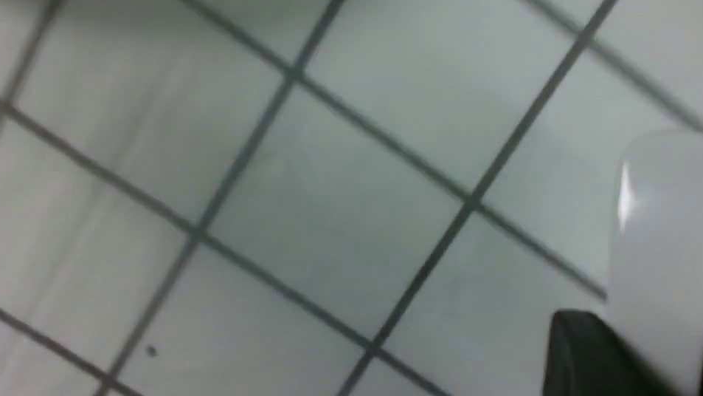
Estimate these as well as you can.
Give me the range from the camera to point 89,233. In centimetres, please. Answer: Around 16.0 centimetres.
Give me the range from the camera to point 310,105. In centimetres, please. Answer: Around 15.4 centimetres.
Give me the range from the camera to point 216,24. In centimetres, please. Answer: Around 15.0 centimetres.
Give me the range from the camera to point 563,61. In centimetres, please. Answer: Around 15.1 centimetres.
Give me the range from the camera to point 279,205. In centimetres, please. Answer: Around 15.8 centimetres.
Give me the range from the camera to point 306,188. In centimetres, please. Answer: Around 15.7 centimetres.
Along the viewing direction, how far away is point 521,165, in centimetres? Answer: Around 15.5 centimetres.
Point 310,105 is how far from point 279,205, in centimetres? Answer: Around 2.4 centimetres.
